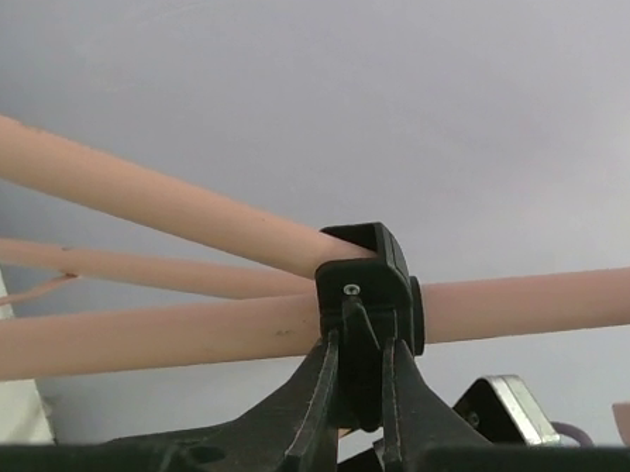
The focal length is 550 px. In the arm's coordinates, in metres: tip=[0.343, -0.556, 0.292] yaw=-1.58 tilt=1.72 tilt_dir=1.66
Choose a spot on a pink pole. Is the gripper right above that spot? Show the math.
Pink pole: pixel (472, 310)
Where the gripper would land: (363, 348)
Offset right in the image ≈ -0.015 m (measured in the arm's xy plane; from this camera angle, the point appears right of the landing spot)
Offset up in the image ≈ 0.008 m
Image right, in the arm's axes = (cos(yaw), sin(yaw)) = (cos(-1.58), sin(-1.58)) = (-0.009, -1.000)
Image up, in the arm's axes = (-sin(yaw), cos(yaw)) = (1.000, -0.009)
Move = offset right × image right + offset up × image up = -0.015 × (-0.009, -1.000) + 0.008 × (1.000, -0.009) = (0.008, 0.015) m
Target = tip + move = (0.343, -0.556) + (0.008, 0.015) = (0.351, -0.541) m
Length of the move = √(0.008² + 0.015²) = 0.017 m
Lined up (within 0.02 m)? 0.017 < 0.02, so yes
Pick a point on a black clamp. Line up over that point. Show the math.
Black clamp: pixel (369, 299)
Where the gripper would land: (363, 348)
Offset right in the image ≈ -0.012 m
Offset up in the image ≈ -0.006 m (measured in the arm's xy plane; from this camera angle, the point appears above the landing spot)
Image right, in the arm's axes = (cos(yaw), sin(yaw)) = (cos(-1.58), sin(-1.58)) = (-0.009, -1.000)
Image up, in the arm's axes = (-sin(yaw), cos(yaw)) = (1.000, -0.009)
Move = offset right × image right + offset up × image up = -0.012 × (-0.009, -1.000) + (-0.006) × (1.000, -0.009) = (-0.006, 0.012) m
Target = tip + move = (0.343, -0.556) + (-0.006, 0.012) = (0.337, -0.544) m
Length of the move = √((-0.006)² + 0.012²) = 0.013 m
Lined up before moving (within 0.02 m)? 0.013 < 0.02, so yes
